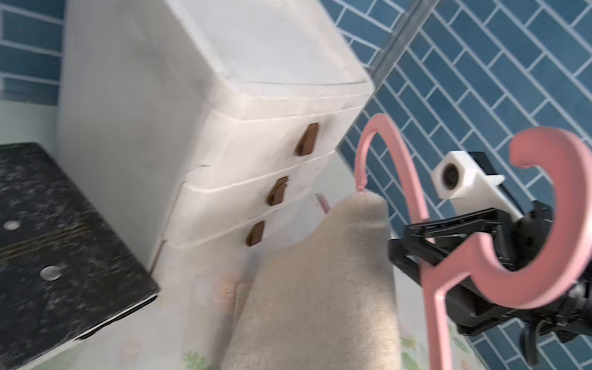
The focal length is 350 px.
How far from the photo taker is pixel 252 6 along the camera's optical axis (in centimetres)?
42.2

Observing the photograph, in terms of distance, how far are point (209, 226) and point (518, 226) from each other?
0.976ft

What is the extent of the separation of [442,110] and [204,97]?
0.594 metres

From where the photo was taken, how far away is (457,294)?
0.217 metres

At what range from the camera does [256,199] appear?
0.420 m

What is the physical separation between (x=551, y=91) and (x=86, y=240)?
0.735 m

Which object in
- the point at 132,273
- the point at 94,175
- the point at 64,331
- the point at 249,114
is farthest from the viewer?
the point at 94,175

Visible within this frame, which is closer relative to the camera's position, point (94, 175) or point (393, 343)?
point (393, 343)

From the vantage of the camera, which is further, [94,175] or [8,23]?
[8,23]

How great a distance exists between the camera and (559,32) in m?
0.587

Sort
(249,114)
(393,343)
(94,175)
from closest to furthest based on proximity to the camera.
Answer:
1. (393,343)
2. (249,114)
3. (94,175)

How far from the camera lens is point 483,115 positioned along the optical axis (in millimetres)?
680

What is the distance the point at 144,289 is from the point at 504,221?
353mm

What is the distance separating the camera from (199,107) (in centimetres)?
30.5

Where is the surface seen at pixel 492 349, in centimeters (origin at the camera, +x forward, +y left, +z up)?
(65.5, -42.9, -33.5)

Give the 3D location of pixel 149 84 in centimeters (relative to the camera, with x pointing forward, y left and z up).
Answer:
(33.5, 11.9, 7.5)

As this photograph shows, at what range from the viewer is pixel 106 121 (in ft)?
1.271

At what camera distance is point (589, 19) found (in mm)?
556

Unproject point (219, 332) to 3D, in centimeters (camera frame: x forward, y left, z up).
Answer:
(40.2, 8.8, -16.4)

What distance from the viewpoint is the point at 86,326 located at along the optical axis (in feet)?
1.098

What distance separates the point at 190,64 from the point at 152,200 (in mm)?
142

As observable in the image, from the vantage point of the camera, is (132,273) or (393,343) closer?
(393,343)

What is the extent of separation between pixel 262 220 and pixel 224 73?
229 millimetres
